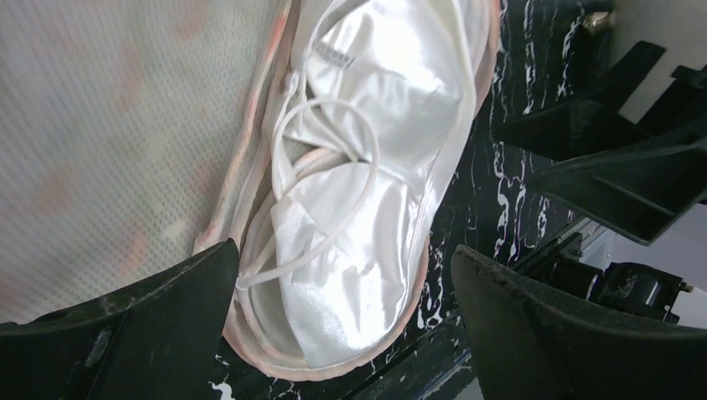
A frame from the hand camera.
### I'd like the distance from the camera to point column 559, row 122. Reply in plain English.
About 27.8 cm.

### Which is closer: point column 605, row 75, point column 132, row 254? Reply in plain English.
Point column 132, row 254 is closer.

### Of the two, point column 169, row 19 and point column 332, row 277, which one is farther back? Reply in plain English.
Point column 332, row 277 is deeper.

### Assess if point column 477, row 175 is at a larger distance from the camera than point column 565, row 57. Answer yes or no.
no

